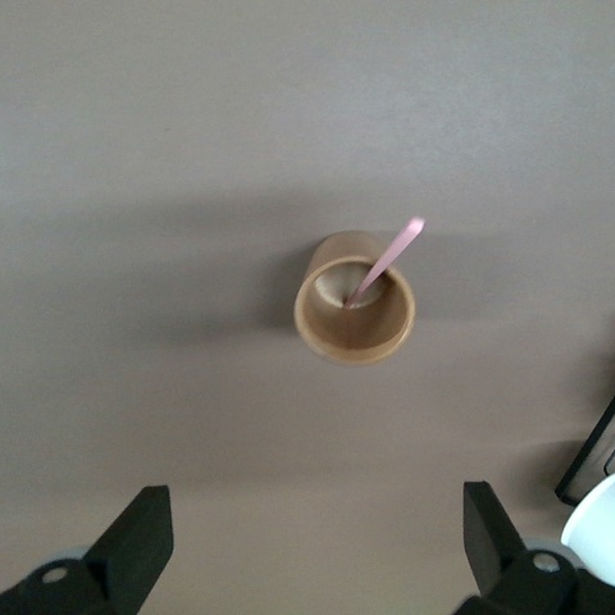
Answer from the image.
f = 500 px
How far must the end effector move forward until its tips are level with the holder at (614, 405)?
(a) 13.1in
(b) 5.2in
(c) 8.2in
a
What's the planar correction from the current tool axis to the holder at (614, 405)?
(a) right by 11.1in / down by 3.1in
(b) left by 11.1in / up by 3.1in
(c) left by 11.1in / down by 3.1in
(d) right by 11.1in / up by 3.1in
a
